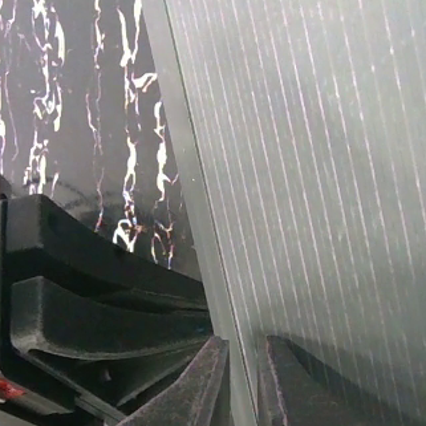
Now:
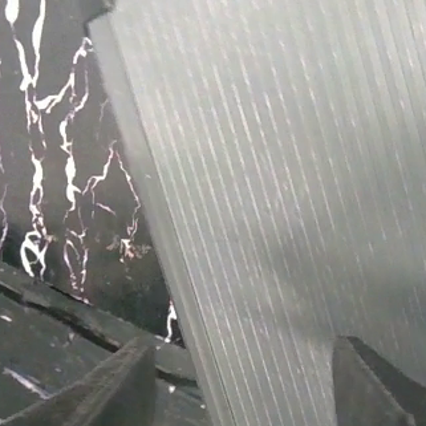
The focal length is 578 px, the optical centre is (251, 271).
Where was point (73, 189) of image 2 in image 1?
[163, 177]
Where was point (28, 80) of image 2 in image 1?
[128, 55]
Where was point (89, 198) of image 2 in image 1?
[178, 188]
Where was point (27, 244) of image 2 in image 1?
[119, 232]
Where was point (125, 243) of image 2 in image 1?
hidden
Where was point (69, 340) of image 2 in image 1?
hidden
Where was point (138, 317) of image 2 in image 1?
hidden
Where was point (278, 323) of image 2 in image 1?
hidden
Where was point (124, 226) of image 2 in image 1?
hidden
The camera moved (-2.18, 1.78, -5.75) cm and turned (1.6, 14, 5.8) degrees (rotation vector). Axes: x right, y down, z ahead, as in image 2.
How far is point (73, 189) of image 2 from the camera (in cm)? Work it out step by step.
In image 1: (163, 177)
Lens distortion: small
Corrected for the turn = (163, 177) rotated by (-1.6, -14, -5.8) degrees = (1, 205)
Disparity in x = 1 − 73 = -72 px
Pixels from centre = 1 − 251 = -250 px
Depth = (focal length × move right − pixels from centre × move ahead) ÷ disparity = (578 × (-2.18) − (-250) × (-5.75)) ÷ (-72) = (-1260.04 − 1437.5) ÷ (-72) = -2697.54 ÷ (-72) = 37.5 cm
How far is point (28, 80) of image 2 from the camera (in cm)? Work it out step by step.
In image 1: (128, 55)
Lens distortion: small
Corrected for the turn = (128, 55) rotated by (-1.6, -14, -5.8) degrees = (-52, 76)
Disparity in x = -52 − 28 = -80 px
Pixels from centre = -52 − 251 = -303 px
Depth = (focal length × move right − pixels from centre × move ahead) ÷ disparity = (578 × (-2.18) − (-303) × (-5.75)) ÷ (-80) = (-1260.04 − 1742.25) ÷ (-80) = -3002.29 ÷ (-80) = 37.5 cm
